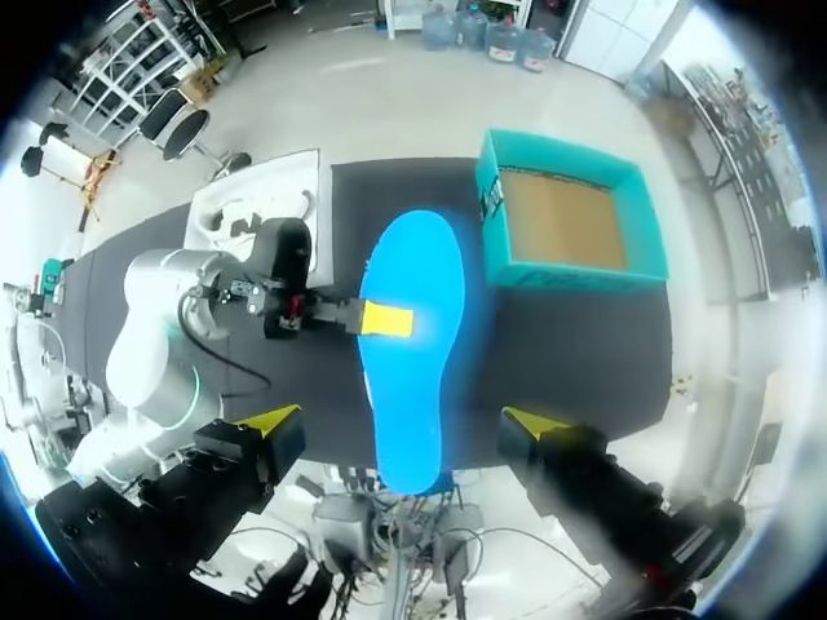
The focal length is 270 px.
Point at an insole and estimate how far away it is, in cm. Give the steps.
Location: (415, 274)
Opposite edges: (359, 349), (448, 354)
Span in pixels = sqrt((448 - 359)^2 + (354 - 349)^2) = 89 px
Real span ≈ 7.4 cm
Depth = focal length * real span / span in pixels = 270 * 7.4 / 89 = 22.4 cm
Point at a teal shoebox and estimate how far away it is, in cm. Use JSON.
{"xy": [570, 222], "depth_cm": 53.5}
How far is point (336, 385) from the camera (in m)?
0.545
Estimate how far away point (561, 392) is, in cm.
51.3
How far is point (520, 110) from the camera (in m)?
1.386
